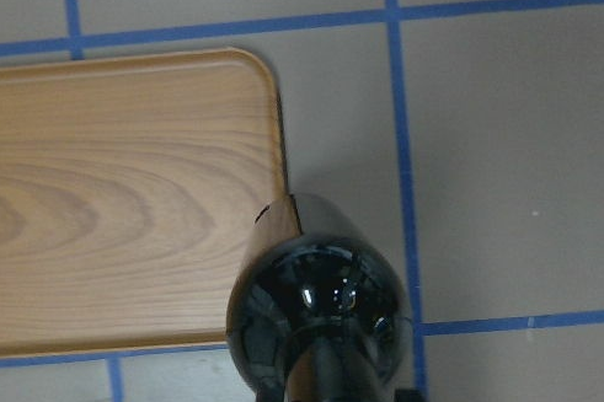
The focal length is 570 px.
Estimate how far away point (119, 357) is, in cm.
44.0
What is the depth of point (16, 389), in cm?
44.7
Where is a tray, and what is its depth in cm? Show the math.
Pixel: (83, 199)
Endpoints: (80, 61), (101, 349)
Apparent size = √((101 - 80)² + (349 - 61)²) = 289 px
Physical size ≈ 21.7 cm
Depth = focal length · physical size / apparent size = 570 · 21.7 / 289 = 42.8 cm
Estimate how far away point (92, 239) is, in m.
0.437
